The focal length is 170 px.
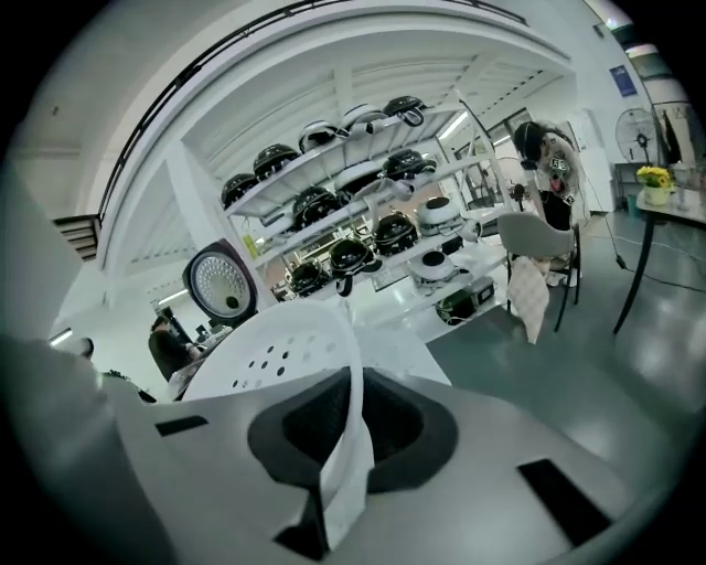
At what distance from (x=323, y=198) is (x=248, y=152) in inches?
69.27

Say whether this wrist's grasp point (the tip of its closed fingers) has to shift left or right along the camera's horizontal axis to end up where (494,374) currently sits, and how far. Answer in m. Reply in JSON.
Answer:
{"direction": "right", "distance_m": 0.828}

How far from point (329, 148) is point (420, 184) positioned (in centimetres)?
61.9

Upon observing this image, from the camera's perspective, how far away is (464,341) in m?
1.095

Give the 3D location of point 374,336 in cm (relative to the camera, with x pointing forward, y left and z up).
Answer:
(46.6, -5.1, -13.8)

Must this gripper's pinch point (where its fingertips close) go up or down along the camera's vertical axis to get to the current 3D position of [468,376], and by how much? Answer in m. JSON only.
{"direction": "down", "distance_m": 0.500}

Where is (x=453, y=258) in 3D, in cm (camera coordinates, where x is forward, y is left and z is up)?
(154.7, -99.1, 29.8)

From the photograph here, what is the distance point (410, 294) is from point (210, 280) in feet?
4.450

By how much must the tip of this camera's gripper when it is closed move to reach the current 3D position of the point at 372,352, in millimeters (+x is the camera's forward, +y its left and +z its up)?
(300, -47, -111)

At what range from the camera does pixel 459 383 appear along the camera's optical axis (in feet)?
2.797

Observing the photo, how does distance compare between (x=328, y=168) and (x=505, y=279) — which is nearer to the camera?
(x=328, y=168)

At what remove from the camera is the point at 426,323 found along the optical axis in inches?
64.26

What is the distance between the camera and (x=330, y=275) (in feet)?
4.676

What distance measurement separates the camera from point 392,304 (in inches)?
55.71

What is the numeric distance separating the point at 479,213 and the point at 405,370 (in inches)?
57.69

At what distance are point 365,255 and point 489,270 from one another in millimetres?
996

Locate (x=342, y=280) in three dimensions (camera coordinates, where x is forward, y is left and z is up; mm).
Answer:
(1105, 94, 47)

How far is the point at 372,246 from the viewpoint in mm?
1334

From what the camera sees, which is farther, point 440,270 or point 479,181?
point 479,181

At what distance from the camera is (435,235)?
1128 millimetres

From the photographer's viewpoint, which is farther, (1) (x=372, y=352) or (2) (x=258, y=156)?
(2) (x=258, y=156)

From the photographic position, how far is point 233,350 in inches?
6.11

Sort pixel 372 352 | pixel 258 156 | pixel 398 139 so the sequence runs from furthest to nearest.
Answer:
pixel 398 139
pixel 258 156
pixel 372 352

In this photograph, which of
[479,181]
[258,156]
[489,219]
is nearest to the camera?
[258,156]

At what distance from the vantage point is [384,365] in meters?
0.348

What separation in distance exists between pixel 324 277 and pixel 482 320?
4.450 ft

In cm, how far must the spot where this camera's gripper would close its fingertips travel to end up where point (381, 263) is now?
96.9
